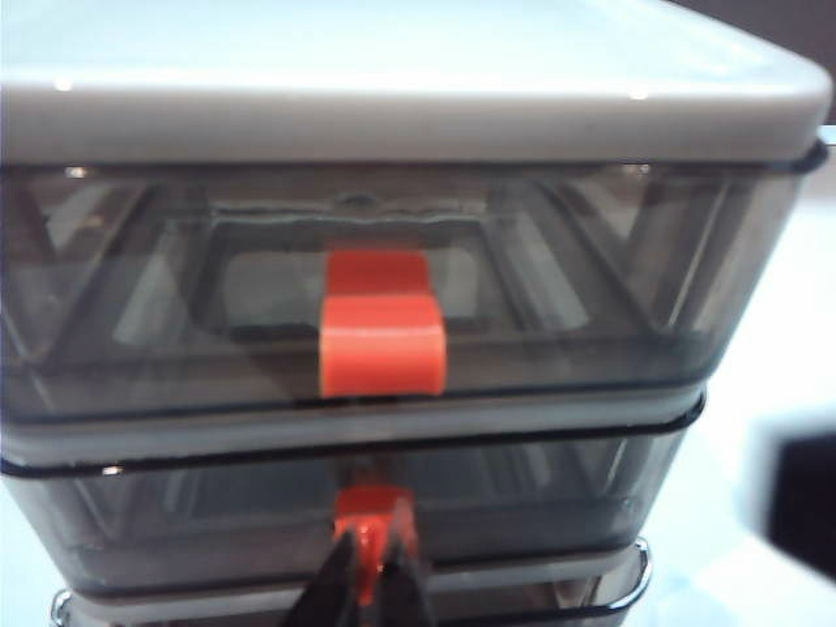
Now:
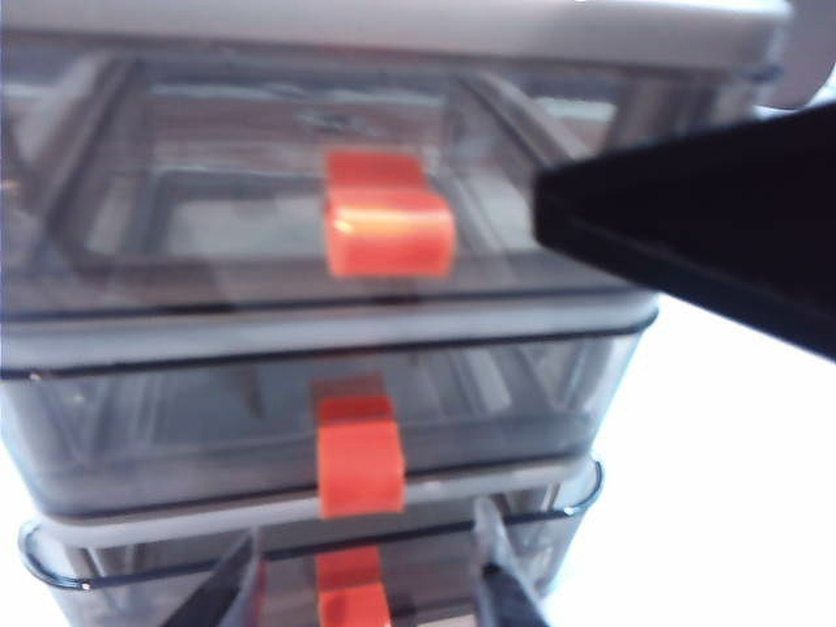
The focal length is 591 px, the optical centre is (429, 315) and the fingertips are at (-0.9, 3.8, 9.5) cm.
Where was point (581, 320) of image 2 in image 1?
[609, 416]
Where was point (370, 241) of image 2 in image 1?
[352, 359]
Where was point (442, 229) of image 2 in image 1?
[431, 345]
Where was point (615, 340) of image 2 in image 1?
[652, 436]
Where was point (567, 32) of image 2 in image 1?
[576, 136]
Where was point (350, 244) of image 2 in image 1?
[333, 363]
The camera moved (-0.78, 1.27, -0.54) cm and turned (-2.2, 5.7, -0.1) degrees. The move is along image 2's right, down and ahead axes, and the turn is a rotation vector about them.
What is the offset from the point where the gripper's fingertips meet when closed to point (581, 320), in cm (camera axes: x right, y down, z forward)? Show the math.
Match in image 1: (609, 416)
Lens distortion: small
Without the rotation = (609, 416) rotated by (2.2, -5.7, 0.1) degrees = (545, 391)
Shift in y = 391 - 320 = 71 px
Pixels from centre = 391 - 315 = 76 px
Depth = (focal length * move down - pixels from centre * move ahead) / shift = (591 * 1.27 - 76 * (-0.54)) / 71 = (750.57 - (-41.04)) / 71 = 791.61 / 71 = 11.1 cm
Right of the camera = (x - centre x) * depth / focal length = (581 - 429) * 11.1 / 591 = 2.9 cm
Down from the camera = (y - centre y) * depth / focal length = (320 - 315) * 11.1 / 591 = 0.1 cm
Offset = (right, down, depth) - fingertips = (2.9, 0.1, 11.1) - (-0.9, 3.8, 9.5) = (3.8, -3.7, 1.6) cm
Is that point where the fingertips would close? no
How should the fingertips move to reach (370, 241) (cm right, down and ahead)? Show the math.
Match in image 1: (352, 359)
Lens distortion: small
Without the rotation = (352, 359) rotated by (2.2, -5.7, 0.1) degrees = (291, 337)
Shift in y = 337 - 241 = 96 px
Pixels from centre = 337 - 315 = 22 px
Depth = (focal length * move down - pixels from centre * move ahead) / shift = (591 * 1.27 - 22 * (-0.54)) / 96 = (750.57 - (-11.88)) / 96 = 762.45 / 96 = 7.9 cm
Right of the camera = (x - centre x) * depth / focal length = (370 - 429) * 7.9 / 591 = -0.8 cm
Down from the camera = (y - centre y) * depth / focal length = (241 - 315) * 7.9 / 591 = -1.0 cm
Offset = (right, down, depth) - fingertips = (-0.8, -1.0, 7.9) - (-0.9, 3.8, 9.5) = (0.1, -4.8, -1.6) cm
Is that point where the fingertips would close? no
